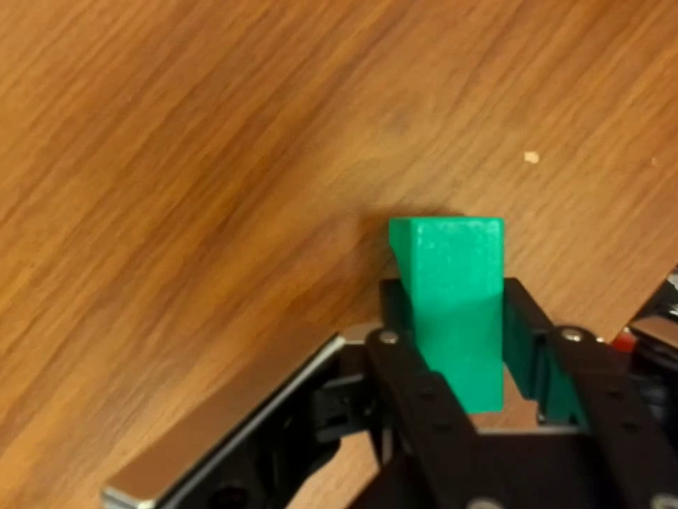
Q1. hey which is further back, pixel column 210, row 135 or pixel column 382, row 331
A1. Pixel column 210, row 135.

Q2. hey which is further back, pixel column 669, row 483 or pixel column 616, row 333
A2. Pixel column 616, row 333.

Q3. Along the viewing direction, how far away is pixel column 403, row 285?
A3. 166 mm.

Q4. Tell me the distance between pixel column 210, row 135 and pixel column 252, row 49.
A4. 32 mm.

